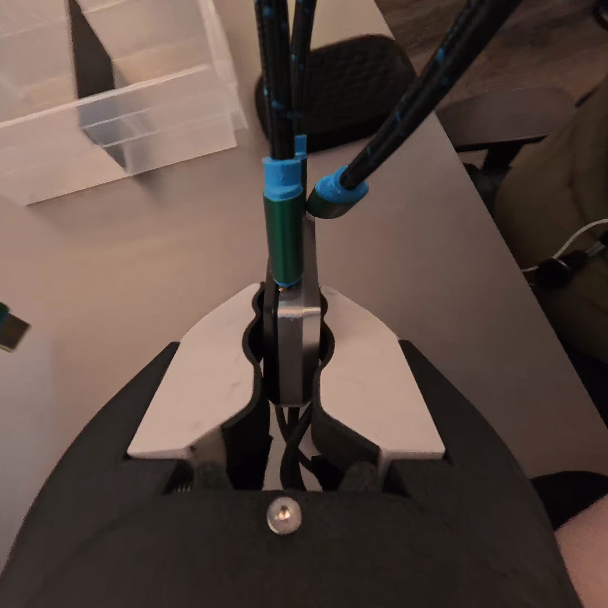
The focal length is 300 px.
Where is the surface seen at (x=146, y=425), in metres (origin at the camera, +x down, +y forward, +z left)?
(0.028, 0.067, 0.037)

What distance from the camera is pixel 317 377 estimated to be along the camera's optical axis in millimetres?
81

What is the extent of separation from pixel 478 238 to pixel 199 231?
0.29 metres

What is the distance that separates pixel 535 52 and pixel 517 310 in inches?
61.39

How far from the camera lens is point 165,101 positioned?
26.9cm

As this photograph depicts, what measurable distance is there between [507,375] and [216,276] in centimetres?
29.7

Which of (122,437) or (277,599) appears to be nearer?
(277,599)

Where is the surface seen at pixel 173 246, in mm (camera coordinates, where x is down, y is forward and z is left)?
(-63, 324, 145)

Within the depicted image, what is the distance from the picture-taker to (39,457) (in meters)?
0.27

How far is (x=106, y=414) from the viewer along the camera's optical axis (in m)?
0.07

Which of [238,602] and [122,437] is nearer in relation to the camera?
[238,602]

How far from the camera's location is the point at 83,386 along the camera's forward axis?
0.949 feet

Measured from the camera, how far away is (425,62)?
4.073 ft

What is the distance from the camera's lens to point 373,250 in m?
0.31

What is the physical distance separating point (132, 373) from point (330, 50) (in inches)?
16.73

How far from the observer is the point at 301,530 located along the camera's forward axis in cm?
4.8

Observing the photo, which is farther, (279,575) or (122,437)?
(122,437)

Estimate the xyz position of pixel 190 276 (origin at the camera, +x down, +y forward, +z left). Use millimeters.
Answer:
(-29, 314, 123)

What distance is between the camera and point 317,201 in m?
0.11

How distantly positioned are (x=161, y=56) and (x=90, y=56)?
94 millimetres

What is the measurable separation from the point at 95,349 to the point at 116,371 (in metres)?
0.04
